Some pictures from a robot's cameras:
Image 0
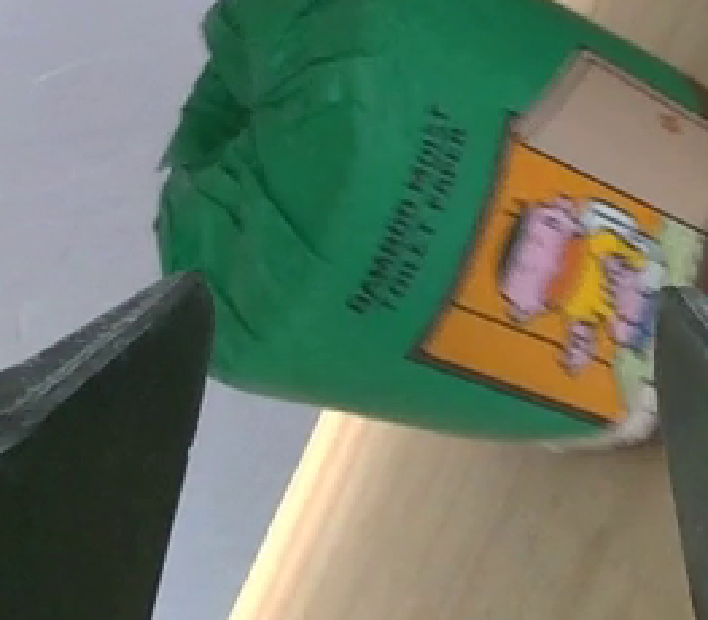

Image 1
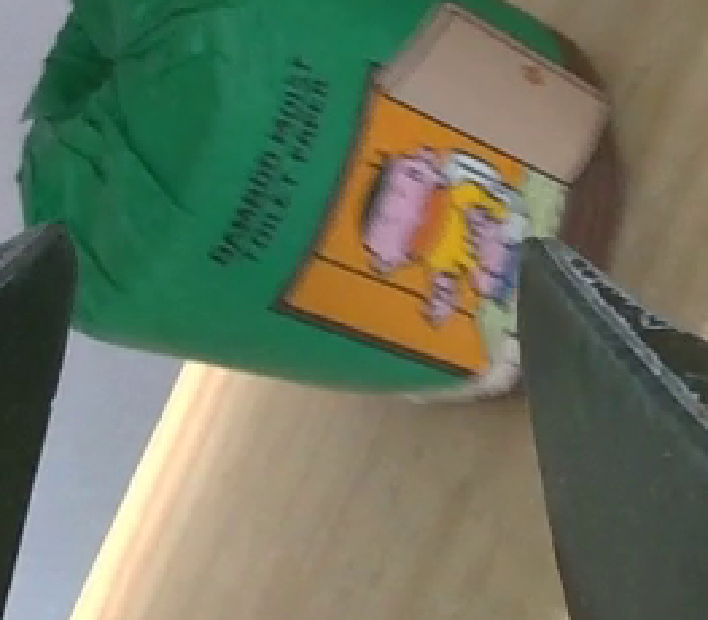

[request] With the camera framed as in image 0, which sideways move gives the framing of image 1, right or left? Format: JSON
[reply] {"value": "right"}
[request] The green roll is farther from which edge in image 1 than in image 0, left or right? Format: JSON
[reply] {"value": "right"}
